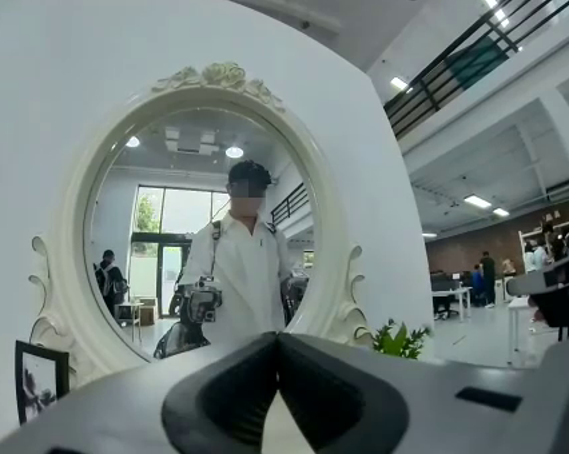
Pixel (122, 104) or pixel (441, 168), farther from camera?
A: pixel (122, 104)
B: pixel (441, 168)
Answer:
B
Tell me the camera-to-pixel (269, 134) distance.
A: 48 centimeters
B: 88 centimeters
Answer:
A
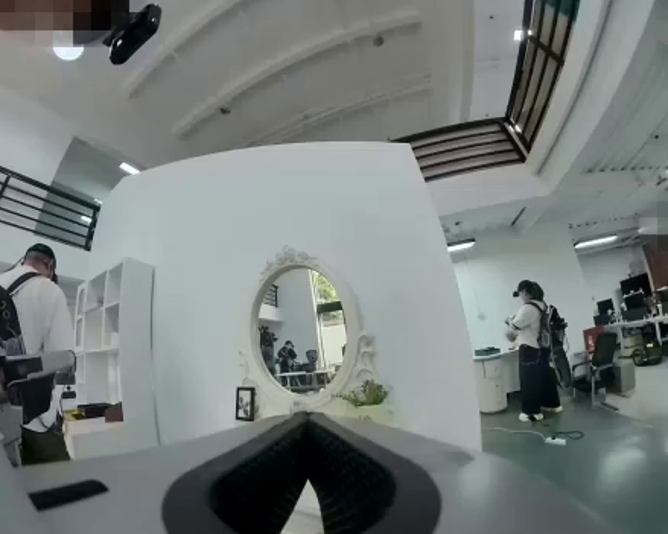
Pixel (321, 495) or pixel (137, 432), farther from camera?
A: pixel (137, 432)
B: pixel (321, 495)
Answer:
A
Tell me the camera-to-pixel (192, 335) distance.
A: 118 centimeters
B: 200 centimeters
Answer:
A
